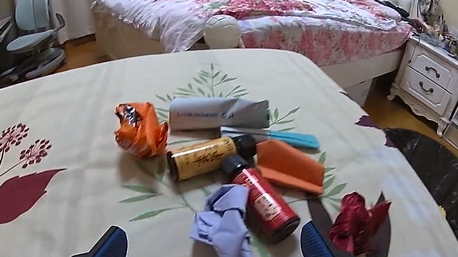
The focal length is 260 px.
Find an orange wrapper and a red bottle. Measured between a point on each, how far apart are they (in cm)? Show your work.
Orange wrapper: pixel (140, 135), depth ~ 18.9 cm
Red bottle: pixel (269, 210), depth ~ 15.7 cm
Difference in the image plane ~ 10.2 cm
Depth difference = 18.9 - 15.7 = 3.2 cm
Straight-line distance = sqrt(difference in the image plane**2 + depth difference**2) = sqrt(10.2**2 + 3.2**2) = 10.7 cm
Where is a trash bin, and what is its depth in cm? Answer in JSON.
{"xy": [416, 151], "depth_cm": 38.4}
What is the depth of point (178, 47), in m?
0.641
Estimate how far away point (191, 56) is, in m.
0.381
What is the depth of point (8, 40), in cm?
174.7
